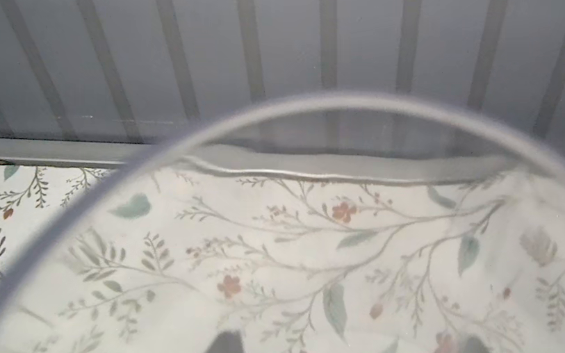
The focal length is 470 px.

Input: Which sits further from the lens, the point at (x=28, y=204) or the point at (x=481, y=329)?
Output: point at (x=28, y=204)
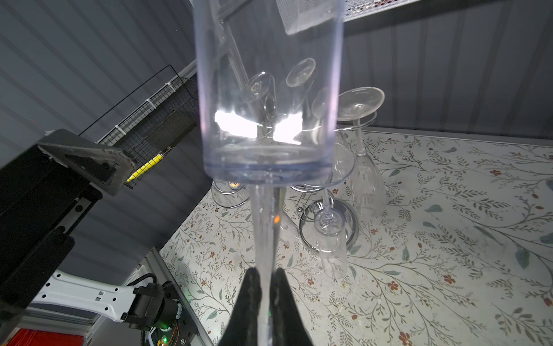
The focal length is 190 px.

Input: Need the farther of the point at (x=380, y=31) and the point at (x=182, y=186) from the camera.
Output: point at (x=182, y=186)
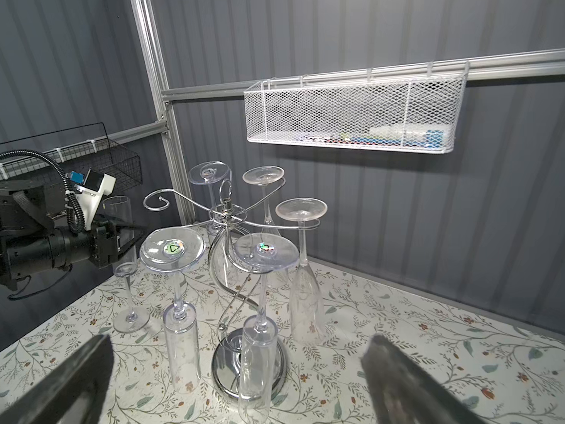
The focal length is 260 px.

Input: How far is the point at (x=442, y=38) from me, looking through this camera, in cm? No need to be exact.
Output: 49
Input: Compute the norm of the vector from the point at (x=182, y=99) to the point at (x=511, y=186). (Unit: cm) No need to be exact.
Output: 86
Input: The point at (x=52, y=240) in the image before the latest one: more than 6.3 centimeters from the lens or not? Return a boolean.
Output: true
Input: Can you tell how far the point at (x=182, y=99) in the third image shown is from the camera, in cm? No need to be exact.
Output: 82
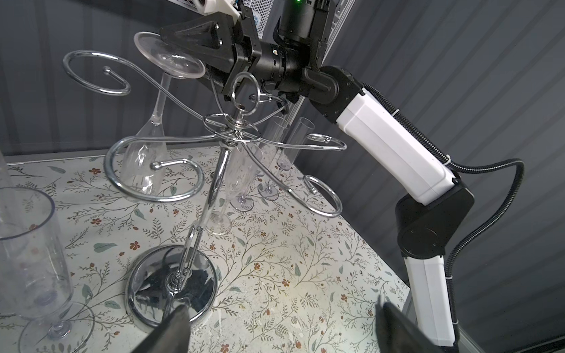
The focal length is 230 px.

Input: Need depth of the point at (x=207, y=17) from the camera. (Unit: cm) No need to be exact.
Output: 28
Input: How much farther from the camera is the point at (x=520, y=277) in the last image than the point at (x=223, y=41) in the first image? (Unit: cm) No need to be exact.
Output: 24
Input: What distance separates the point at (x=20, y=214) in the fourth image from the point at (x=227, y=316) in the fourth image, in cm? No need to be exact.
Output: 33
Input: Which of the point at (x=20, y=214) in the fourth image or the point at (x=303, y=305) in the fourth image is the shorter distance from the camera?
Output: point at (x=20, y=214) in the fourth image
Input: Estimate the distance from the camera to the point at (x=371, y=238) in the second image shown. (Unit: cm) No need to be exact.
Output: 45
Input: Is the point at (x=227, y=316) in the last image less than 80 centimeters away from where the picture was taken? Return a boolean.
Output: true
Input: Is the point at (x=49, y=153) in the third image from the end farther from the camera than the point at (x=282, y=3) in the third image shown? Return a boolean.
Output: false
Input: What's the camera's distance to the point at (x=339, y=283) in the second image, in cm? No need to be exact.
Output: 42
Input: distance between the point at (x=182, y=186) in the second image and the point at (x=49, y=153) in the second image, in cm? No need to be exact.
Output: 69
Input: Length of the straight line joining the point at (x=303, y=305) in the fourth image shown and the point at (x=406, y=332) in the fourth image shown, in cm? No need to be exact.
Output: 47
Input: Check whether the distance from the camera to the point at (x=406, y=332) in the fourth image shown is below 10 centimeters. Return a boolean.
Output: true
